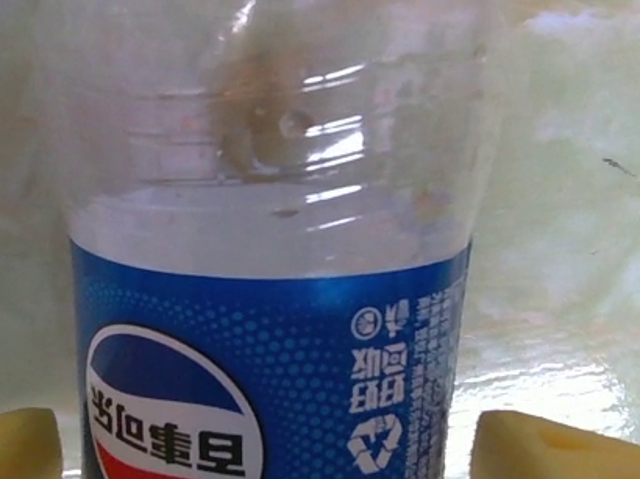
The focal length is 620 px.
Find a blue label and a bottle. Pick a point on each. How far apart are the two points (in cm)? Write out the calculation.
Blue label: at (266, 415), depth: about 6.8 cm
Bottle: at (269, 28), depth: about 12.2 cm
Offset in the image plane: about 5.9 cm
Depth offset = 12.2 - 6.8 = 5.4 cm
Distance = sqrt(offset in the image plane^2 + depth offset^2) = sqrt(5.9^2 + 5.4^2) = 8.0 cm
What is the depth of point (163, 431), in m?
0.07
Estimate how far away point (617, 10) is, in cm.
12.5
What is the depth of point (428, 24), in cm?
12.4
